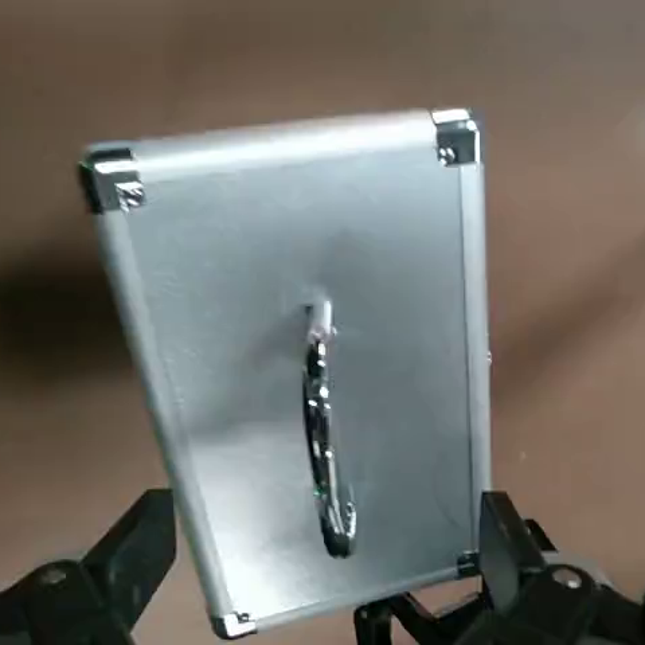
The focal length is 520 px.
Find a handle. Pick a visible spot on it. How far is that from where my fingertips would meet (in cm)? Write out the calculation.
Where the fingertips would meet: pixel (330, 499), depth ≈ 15.6 cm
Handle: pixel (336, 509), depth ≈ 22.3 cm
Ahead = object depth − fingertip depth = 22.3 − 15.6 = 6.7 cm
Right of the fingertips ≈ -0.1 cm
Down from the fingertips ≈ 2.6 cm
Distance = √(ahead² + right² + down²) = √(6.7² + (-0.1)² + 2.6²) = 7.2 cm
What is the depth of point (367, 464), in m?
0.25
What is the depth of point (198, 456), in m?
0.23
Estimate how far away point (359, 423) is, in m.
0.24
